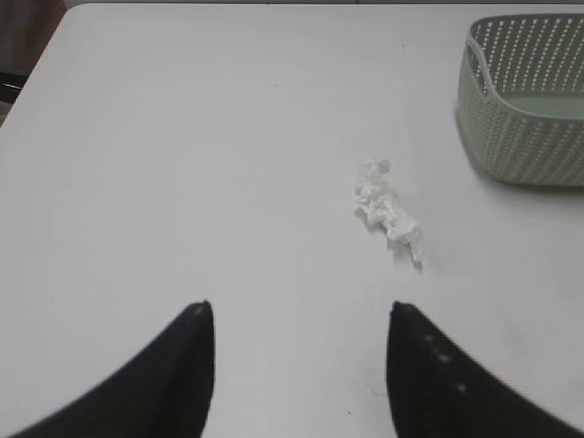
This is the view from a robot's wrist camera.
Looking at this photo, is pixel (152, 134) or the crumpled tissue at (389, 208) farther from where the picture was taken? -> pixel (152, 134)
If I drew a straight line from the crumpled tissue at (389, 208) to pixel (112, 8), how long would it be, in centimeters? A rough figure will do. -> 48
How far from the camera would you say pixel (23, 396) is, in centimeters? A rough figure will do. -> 33
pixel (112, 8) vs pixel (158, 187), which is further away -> pixel (112, 8)
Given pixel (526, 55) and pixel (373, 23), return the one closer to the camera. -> pixel (526, 55)
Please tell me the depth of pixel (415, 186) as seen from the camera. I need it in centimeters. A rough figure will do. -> 43
